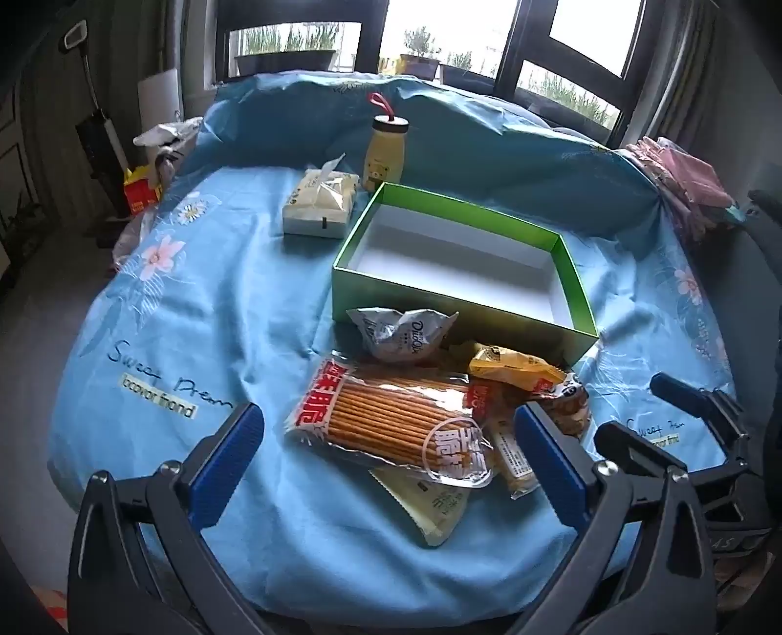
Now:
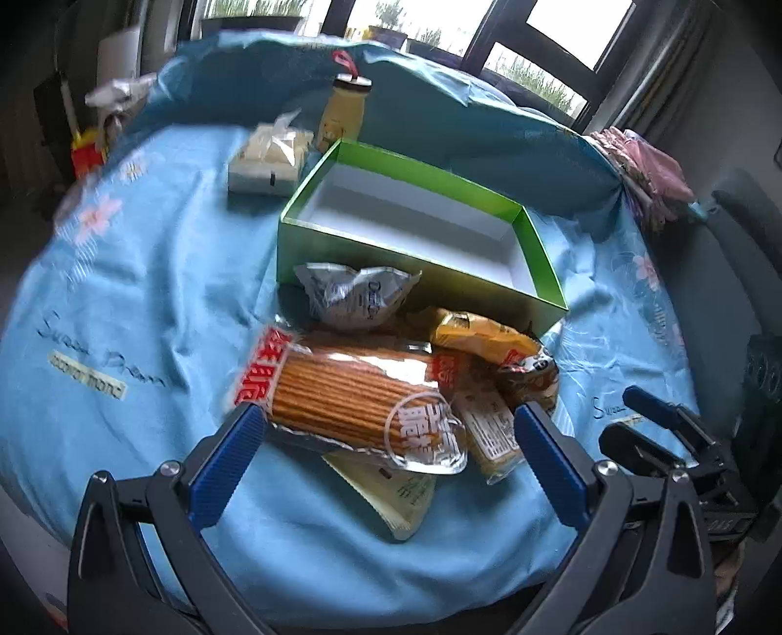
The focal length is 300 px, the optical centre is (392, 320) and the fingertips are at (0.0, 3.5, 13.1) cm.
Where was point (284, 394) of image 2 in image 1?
[339, 418]
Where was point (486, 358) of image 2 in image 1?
[518, 386]
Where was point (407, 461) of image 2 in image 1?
[441, 476]
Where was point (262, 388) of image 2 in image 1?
[320, 413]
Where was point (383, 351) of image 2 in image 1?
[425, 382]
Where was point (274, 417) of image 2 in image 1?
[330, 437]
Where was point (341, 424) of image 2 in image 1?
[386, 444]
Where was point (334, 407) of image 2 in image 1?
[380, 429]
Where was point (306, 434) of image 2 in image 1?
[356, 451]
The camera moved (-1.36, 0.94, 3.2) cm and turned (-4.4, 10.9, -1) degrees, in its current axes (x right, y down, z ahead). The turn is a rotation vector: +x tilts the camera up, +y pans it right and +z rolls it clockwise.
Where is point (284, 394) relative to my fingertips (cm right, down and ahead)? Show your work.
In image 1: (339, 418)
Lens distortion: small
Corrected for the turn = (339, 418) rotated by (4.4, -10.9, 1) degrees = (278, 396)
Shift in x = 278 - 284 = -6 px, too small to triangulate
Estimated depth ≈ 18.0 cm
Right of the camera ≈ -7.0 cm
Down from the camera ≈ 4.8 cm
From the fingertips = (right, down, depth) - fingertips = (-7.0, 4.8, 18.0) - (0.0, 3.5, 13.1) = (-7.0, 1.3, 4.9) cm
Between the fingers? no
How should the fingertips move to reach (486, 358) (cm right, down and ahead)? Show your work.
In image 1: (518, 386)
Lens distortion: too large to triangulate
Estimated depth ≈ 21.8 cm
Right of the camera ≈ 7.1 cm
Down from the camera ≈ 2.9 cm
From the fingertips = (right, down, depth) - fingertips = (7.1, 2.9, 21.8) - (0.0, 3.5, 13.1) = (7.1, -0.6, 8.7) cm
Between the fingers? no
